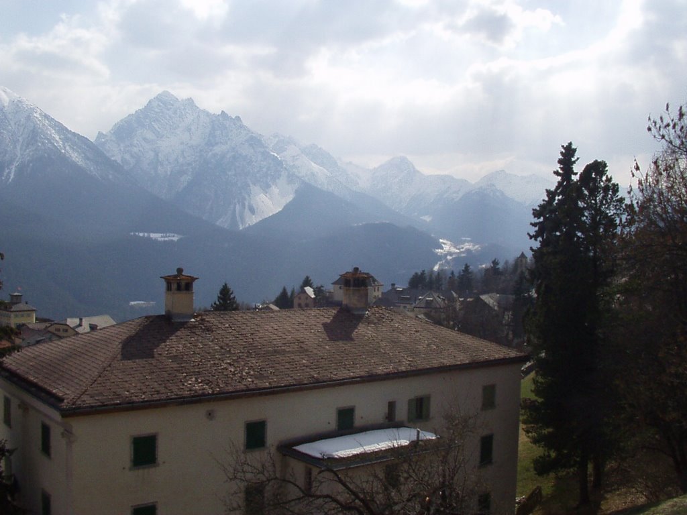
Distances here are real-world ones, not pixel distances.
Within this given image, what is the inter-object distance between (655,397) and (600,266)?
840 centimetres

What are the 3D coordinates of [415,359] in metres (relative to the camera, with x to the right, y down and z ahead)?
(2.55, 3.59, 24.30)

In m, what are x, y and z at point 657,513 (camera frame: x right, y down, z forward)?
(6.39, 5.21, 14.00)

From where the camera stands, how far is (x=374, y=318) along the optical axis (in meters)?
27.8

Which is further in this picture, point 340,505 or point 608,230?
point 608,230

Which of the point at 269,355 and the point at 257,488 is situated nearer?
the point at 257,488

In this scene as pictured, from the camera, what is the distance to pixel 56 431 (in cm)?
1864

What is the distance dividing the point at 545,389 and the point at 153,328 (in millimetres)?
14953

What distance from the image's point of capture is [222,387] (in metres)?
19.4

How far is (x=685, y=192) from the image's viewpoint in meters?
19.5

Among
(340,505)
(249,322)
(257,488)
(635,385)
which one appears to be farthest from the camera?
(249,322)

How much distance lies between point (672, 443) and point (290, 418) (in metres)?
11.8

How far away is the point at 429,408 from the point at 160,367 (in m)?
9.68

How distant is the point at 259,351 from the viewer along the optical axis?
22078mm

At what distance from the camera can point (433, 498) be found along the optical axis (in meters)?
11.9

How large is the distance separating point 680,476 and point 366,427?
376 inches

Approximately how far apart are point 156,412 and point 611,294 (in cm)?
1704

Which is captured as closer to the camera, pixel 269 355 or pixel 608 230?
pixel 269 355

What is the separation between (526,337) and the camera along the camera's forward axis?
29141 mm

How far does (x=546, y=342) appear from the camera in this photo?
87.1 ft

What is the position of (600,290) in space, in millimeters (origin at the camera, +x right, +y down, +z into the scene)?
(10057, 1302, 26969)

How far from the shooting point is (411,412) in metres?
23.8

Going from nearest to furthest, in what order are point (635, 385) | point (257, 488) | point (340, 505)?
1. point (340, 505)
2. point (257, 488)
3. point (635, 385)
